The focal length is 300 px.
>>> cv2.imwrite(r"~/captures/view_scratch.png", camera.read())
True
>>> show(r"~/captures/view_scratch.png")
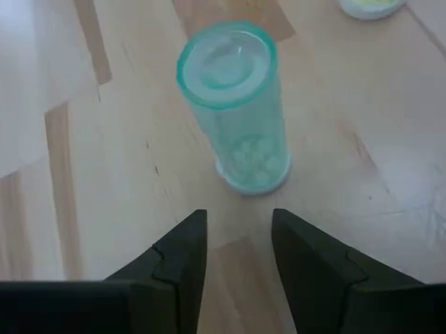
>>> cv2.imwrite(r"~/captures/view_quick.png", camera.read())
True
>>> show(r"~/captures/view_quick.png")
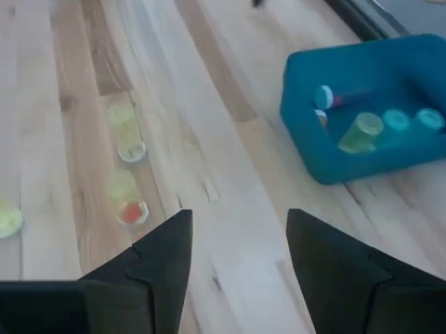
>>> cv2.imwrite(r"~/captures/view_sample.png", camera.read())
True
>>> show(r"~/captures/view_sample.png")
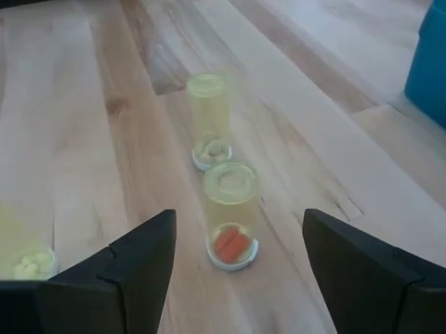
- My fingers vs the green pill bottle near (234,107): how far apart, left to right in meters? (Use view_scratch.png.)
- Left: 0.006 metres.
